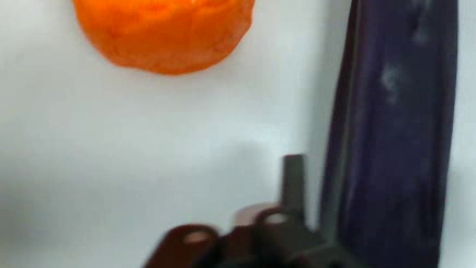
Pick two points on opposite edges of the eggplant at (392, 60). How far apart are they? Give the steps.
True size ~ 3.8 cm
Opposite edges: (343, 56), (456, 67)
Size in pixels = sqrt((456 - 343)**2 + (67 - 56)**2) = 114 px
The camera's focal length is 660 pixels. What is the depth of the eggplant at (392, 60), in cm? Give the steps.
Distance from the camera = focal length * true size / size in pixels = 660 * 3.8 / 114 = 22.0 cm
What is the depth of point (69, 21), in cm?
22.8
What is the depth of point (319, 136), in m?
0.23
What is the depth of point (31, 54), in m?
0.23
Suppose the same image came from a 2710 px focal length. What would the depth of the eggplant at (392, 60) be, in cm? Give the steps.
Distance from the camera = focal length * true size / size in pixels = 2710 * 3.8 / 114 = 90.3 cm
